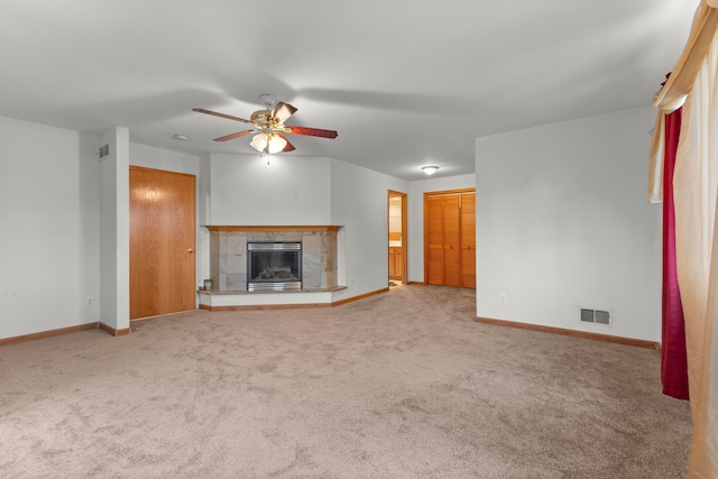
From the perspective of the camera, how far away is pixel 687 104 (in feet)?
5.41

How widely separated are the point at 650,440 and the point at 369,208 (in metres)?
5.13

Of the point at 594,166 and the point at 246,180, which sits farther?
the point at 246,180

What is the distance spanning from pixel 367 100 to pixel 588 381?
2.96 m

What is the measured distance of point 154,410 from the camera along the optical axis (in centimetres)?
225

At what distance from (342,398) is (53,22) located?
2.94 metres

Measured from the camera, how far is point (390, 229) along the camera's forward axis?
923 cm

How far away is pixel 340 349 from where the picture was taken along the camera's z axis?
3.46m

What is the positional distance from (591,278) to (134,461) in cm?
422

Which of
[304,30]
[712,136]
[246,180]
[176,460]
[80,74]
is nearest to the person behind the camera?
[712,136]

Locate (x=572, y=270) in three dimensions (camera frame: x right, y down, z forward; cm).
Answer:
(237, 35, 388)

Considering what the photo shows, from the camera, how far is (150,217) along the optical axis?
489 centimetres

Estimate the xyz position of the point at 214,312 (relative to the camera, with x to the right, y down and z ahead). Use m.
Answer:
(-2.12, 1.07, 5.14)

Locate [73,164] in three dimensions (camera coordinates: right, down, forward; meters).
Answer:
(-3.40, -0.90, 4.17)

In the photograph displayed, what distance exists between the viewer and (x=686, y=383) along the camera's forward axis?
1.83m

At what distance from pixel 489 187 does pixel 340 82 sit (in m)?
2.45

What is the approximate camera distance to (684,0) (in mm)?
1904

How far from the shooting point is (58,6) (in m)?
1.92

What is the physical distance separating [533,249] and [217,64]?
147 inches

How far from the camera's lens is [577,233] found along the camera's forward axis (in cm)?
386

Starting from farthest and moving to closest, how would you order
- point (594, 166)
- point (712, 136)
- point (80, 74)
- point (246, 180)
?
1. point (246, 180)
2. point (594, 166)
3. point (80, 74)
4. point (712, 136)

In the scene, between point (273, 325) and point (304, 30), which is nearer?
point (304, 30)

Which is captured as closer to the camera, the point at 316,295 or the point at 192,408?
the point at 192,408
